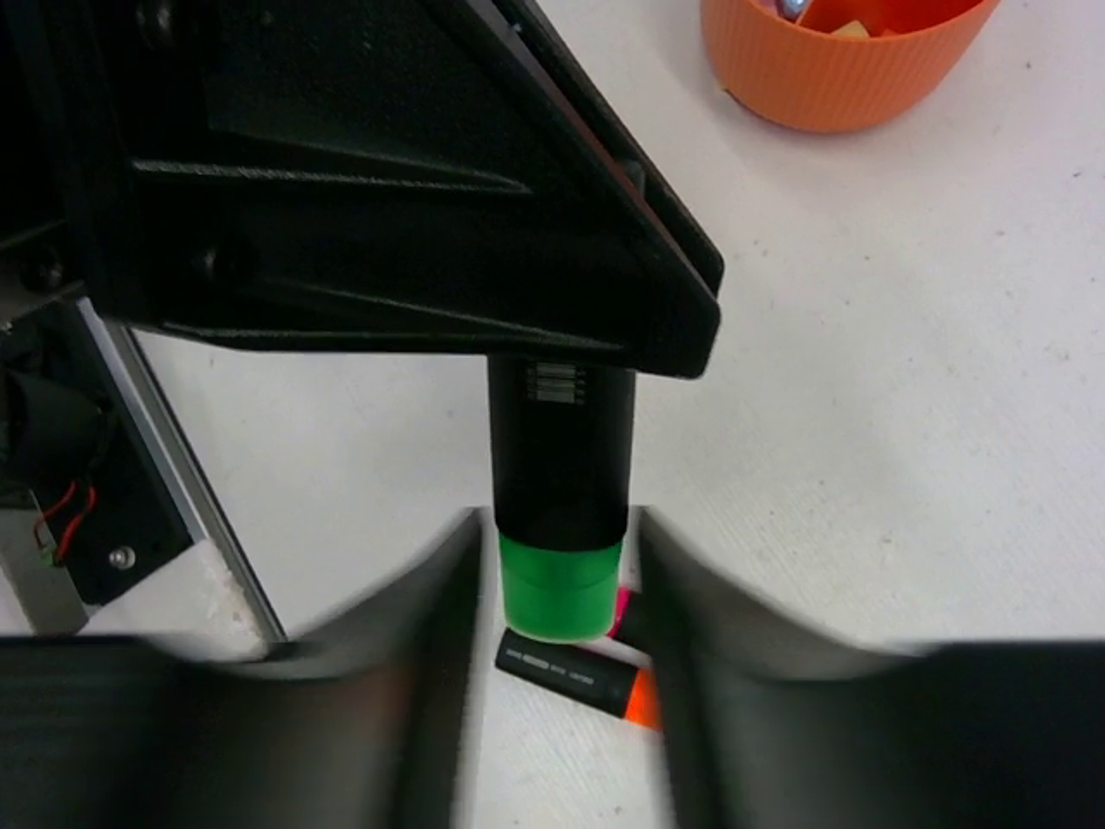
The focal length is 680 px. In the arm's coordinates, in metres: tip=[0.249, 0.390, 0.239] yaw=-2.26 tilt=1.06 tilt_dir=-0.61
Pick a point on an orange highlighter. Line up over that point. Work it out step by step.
Orange highlighter: at (589, 677)
Where the gripper would land: (559, 506)
Offset right in the image ~ -0.014 m (measured in the arm's xy plane; from this camera angle, the point appears right of the landing spot)
Offset up in the image ~ -0.075 m
Image right, in the arm's axes = (cos(yaw), sin(yaw)) = (cos(-2.26), sin(-2.26)) = (-0.636, -0.772)
Image up, in the arm's axes = (-sin(yaw), cos(yaw)) = (0.772, -0.636)
Move = offset right * image right + offset up * image up = -0.014 * (-0.636, -0.772) + (-0.075) * (0.772, -0.636) = (-0.049, 0.059) m
Target = tip + move = (0.249, 0.390) + (-0.049, 0.059) = (0.200, 0.449) m
Length of the move = sqrt((-0.049)**2 + 0.059**2) = 0.077 m
Lined up to begin with (within 0.02 m)? 0.077 >= 0.02, so no
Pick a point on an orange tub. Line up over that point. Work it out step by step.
Orange tub: at (807, 78)
Where the gripper would land: (559, 506)
Offset right in the image ~ 0.098 m
Offset up in the image ~ 0.214 m
Image right, in the arm's axes = (cos(yaw), sin(yaw)) = (cos(-2.26), sin(-2.26)) = (-0.636, -0.772)
Image up, in the arm's axes = (-sin(yaw), cos(yaw)) = (0.772, -0.636)
Move = offset right * image right + offset up * image up = 0.098 * (-0.636, -0.772) + 0.214 * (0.772, -0.636) = (0.103, -0.212) m
Target = tip + move = (0.249, 0.390) + (0.103, -0.212) = (0.352, 0.178) m
Length of the move = sqrt(0.103**2 + (-0.212)**2) = 0.236 m
Lined up to begin with (within 0.02 m)? 0.236 >= 0.02, so no
